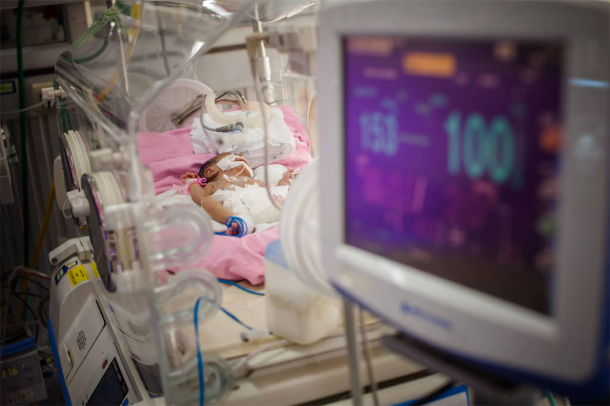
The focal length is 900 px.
**what is distance of the medical tape on face at pixel (233, 164) to the camera
In m, please. Answer in JSON.**
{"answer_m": 2.15}

**Roughly how long would you say the medical tape on face at pixel (233, 164) is (m)? Answer in JSON.**
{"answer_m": 0.09}

**Looking at this photo, what's the depth of the blue wire at pixel (199, 356) (m)? Answer in JSON.**
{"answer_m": 1.51}

